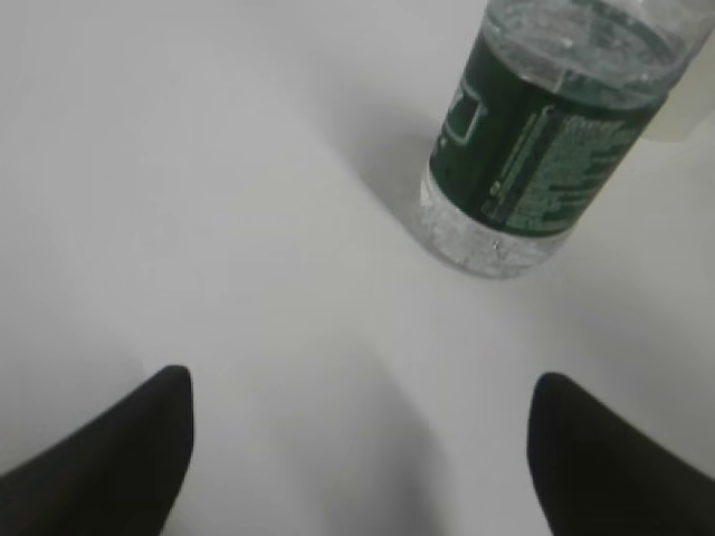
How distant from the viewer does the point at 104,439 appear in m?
0.087

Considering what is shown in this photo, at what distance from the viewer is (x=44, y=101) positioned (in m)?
0.223

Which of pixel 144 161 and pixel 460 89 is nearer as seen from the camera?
pixel 460 89

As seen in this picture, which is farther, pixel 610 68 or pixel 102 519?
pixel 610 68

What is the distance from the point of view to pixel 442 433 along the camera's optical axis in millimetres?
162

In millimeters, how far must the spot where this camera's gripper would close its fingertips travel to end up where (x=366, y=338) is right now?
58

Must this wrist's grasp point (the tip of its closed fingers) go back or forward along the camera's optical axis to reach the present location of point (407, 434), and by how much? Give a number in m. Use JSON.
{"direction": "forward", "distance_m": 0.039}

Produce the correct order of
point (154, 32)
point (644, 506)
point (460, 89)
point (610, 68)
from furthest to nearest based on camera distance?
point (154, 32)
point (460, 89)
point (610, 68)
point (644, 506)

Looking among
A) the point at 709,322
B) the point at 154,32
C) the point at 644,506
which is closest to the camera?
the point at 644,506

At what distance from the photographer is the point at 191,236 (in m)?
0.192

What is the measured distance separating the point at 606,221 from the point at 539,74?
0.113 m

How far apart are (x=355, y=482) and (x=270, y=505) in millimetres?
23

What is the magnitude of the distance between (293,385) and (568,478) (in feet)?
0.276

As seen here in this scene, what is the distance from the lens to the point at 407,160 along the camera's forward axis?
242 mm

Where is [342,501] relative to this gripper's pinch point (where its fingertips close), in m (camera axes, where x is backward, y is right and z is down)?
(-0.024, -0.006, 0.034)

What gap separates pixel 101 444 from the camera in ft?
0.278

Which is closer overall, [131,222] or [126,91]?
[131,222]

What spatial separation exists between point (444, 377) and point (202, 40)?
0.203 metres

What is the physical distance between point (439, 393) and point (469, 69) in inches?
3.93

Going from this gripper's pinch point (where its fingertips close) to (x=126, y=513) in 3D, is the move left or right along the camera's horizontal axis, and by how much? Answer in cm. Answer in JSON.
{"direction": "left", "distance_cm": 3.9}

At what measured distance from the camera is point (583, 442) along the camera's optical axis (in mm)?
96

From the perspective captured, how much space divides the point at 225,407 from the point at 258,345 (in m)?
0.022

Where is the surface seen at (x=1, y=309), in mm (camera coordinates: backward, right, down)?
(-162, -104, 18)

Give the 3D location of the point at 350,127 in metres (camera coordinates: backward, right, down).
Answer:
(-0.249, -0.003, -0.055)

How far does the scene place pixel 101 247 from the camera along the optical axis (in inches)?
7.19

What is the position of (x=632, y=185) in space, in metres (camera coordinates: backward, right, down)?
(-0.259, 0.129, -0.030)

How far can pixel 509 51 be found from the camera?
15.2 centimetres
